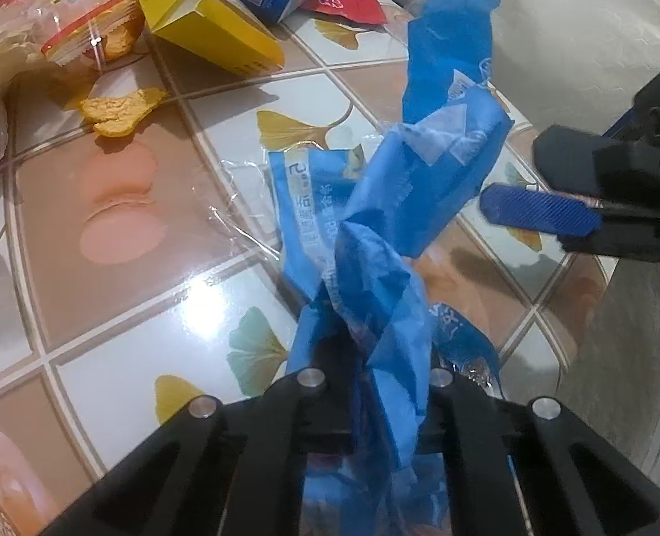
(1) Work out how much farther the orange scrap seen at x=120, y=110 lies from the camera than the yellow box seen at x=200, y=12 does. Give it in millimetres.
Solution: 31 mm more distance.
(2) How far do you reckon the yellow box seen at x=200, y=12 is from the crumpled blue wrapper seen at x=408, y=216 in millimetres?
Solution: Straight line: 117 mm.
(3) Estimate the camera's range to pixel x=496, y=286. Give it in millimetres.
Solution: Estimated at 165 mm.
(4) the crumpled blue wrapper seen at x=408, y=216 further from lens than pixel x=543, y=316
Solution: Nope
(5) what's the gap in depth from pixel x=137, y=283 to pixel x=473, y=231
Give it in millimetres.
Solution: Pixel x=473, y=231 is 62 mm farther back.
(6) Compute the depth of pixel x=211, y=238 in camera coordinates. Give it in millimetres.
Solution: 132 mm, roughly.
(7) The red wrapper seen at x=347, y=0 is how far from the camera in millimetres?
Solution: Roughly 257 mm from the viewpoint.
